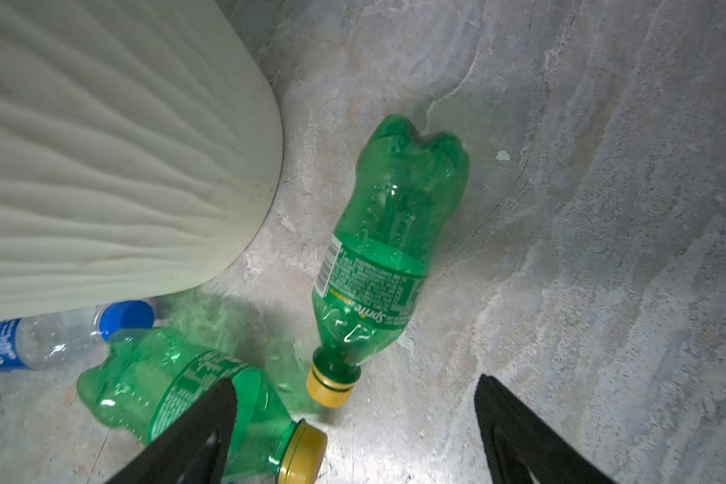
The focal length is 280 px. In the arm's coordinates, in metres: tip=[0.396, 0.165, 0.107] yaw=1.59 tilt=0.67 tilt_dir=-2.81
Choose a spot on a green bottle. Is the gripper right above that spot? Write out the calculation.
Green bottle: pixel (413, 172)
Spot straight below the gripper: (375, 353)
Offset right in the image ~ 0.024 m
Offset up in the image ~ 0.085 m
Image right, in the arm's axes = (cos(yaw), sin(yaw)) = (cos(1.59), sin(1.59)) = (-0.019, 1.000)
Image up, in the arm's axes = (-sin(yaw), cos(yaw)) = (-1.000, -0.019)
Move = offset right * image right + offset up * image up = 0.024 * (-0.019, 1.000) + 0.085 * (-1.000, -0.019) = (-0.085, 0.022) m
Target = tip + move = (0.396, 0.165) + (-0.085, 0.022) = (0.311, 0.187) m
Length of the move = sqrt((-0.085)**2 + 0.022**2) = 0.088 m
Lined up (within 0.02 m)? 0.088 >= 0.02, so no
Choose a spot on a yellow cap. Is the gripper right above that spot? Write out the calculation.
Yellow cap: pixel (301, 462)
Spot straight below the gripper: (375, 353)
Offset right in the image ~ -0.041 m
Offset up in the image ~ -0.054 m
Image right, in the arm's axes = (cos(yaw), sin(yaw)) = (cos(1.59), sin(1.59)) = (-0.019, 1.000)
Image up, in the arm's axes = (-sin(yaw), cos(yaw)) = (-1.000, -0.019)
Move = offset right * image right + offset up * image up = -0.041 * (-0.019, 1.000) + (-0.054) * (-1.000, -0.019) = (0.055, -0.040) m
Target = tip + move = (0.396, 0.165) + (0.055, -0.040) = (0.451, 0.125) m
Length of the move = sqrt(0.055**2 + (-0.040)**2) = 0.068 m
Lined up (within 0.02 m)? 0.068 >= 0.02, so no
